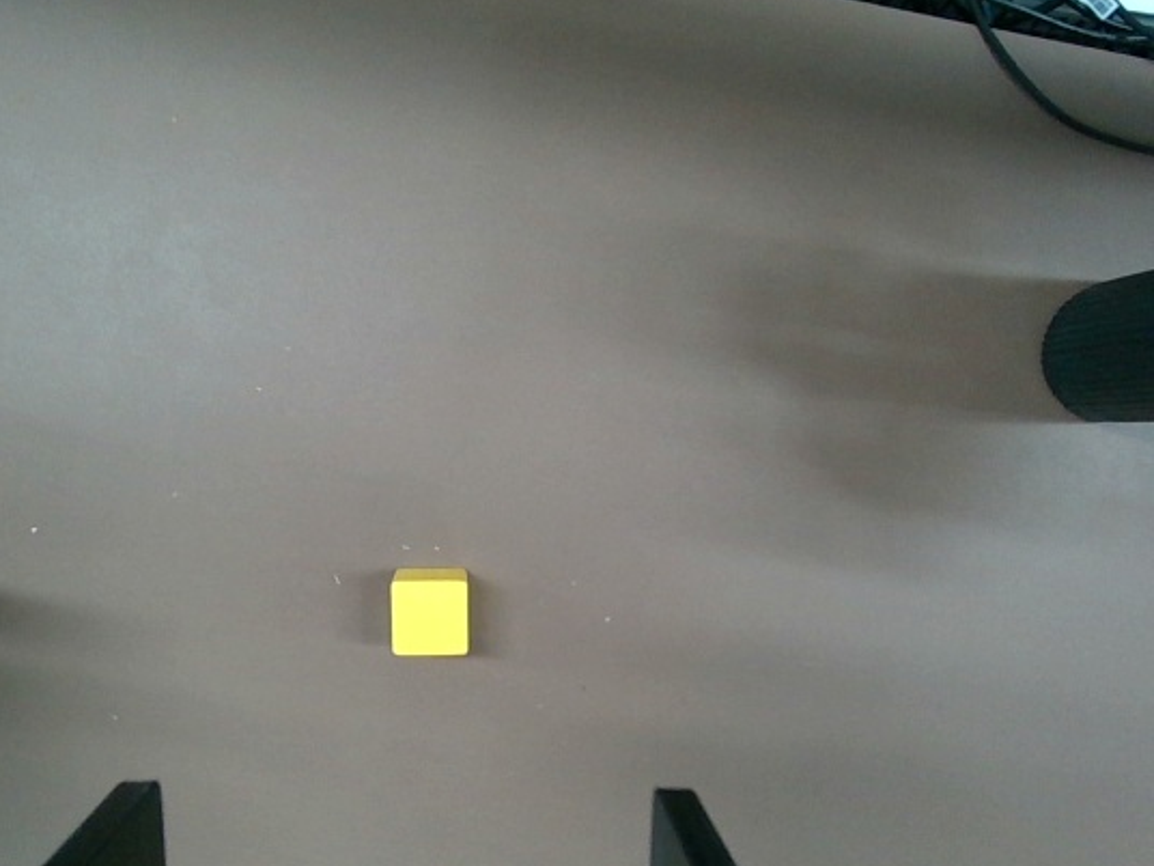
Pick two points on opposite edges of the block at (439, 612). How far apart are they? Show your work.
True span ≈ 5.2 cm
Opposite edges: (390, 612), (470, 612)
Span in the image = 470 − 390 = 80 px
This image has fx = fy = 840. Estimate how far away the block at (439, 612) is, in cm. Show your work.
Distance from the camera = focal length × true span / span in the image = 840 × 5.2 / 80 = 54.6 cm
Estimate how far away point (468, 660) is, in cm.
59.5
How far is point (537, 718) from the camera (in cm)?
59.8
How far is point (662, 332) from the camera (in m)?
0.567
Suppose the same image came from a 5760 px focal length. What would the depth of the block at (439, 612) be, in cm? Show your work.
Distance from the camera = focal length × true span / span in the image = 5760 × 5.2 / 80 = 374.4 cm
